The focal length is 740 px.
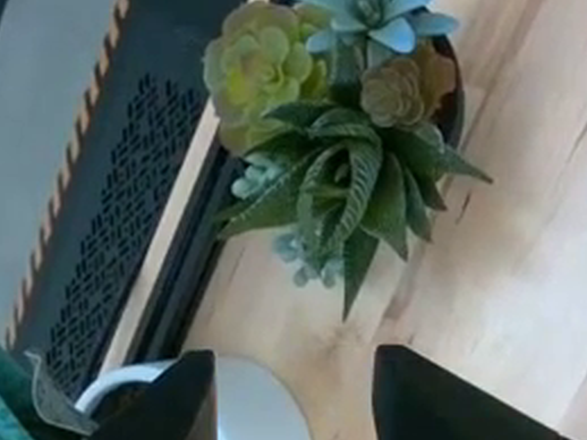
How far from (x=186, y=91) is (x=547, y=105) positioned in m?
0.48

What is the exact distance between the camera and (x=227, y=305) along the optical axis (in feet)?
1.27

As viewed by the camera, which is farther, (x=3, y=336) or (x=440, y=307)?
(x=3, y=336)

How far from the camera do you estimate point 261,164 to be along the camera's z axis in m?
0.31

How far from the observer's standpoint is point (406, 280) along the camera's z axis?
345 millimetres

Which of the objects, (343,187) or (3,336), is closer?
(343,187)

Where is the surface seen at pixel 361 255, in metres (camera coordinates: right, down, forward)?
(0.025, 0.013, 0.277)

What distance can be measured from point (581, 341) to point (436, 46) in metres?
0.13

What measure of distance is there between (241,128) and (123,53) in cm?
132.0

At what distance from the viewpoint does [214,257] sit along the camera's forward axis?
390mm

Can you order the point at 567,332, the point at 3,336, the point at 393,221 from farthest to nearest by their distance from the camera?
the point at 3,336 → the point at 567,332 → the point at 393,221

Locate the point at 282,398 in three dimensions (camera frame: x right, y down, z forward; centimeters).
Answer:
(-0.6, 8.7, 35.7)

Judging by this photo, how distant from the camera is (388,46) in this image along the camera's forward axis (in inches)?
9.91

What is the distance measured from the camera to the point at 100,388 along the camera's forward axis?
12.93 inches

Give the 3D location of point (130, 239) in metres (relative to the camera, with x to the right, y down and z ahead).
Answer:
(-0.174, 0.021, 0.769)

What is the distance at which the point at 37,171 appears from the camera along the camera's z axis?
1.64m

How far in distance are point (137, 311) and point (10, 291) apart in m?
1.37

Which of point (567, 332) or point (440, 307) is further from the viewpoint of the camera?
point (440, 307)

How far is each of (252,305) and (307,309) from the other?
31mm

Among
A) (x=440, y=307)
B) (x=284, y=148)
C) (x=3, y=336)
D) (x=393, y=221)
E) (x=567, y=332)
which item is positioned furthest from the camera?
(x=3, y=336)

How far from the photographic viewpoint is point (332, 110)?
274 mm

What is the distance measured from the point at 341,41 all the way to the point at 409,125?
4.0cm

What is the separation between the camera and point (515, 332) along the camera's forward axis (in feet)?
1.05
